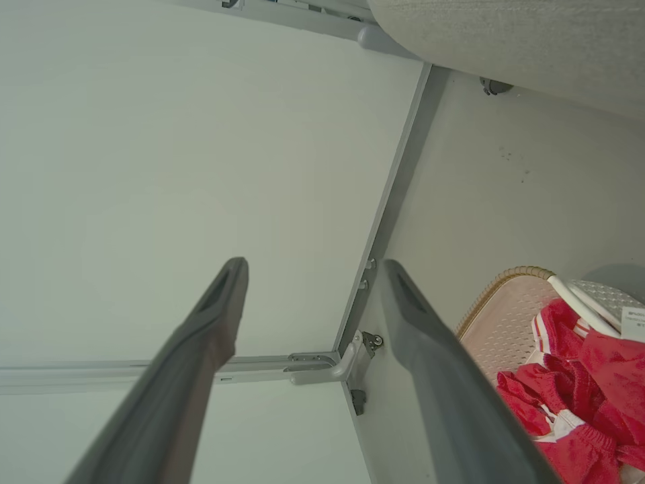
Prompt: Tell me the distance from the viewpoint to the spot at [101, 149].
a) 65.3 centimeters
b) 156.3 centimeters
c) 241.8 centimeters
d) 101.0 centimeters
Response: a

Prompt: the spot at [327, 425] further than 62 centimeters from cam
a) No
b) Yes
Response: b

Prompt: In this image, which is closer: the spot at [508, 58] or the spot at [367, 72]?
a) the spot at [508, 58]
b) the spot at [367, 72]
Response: a

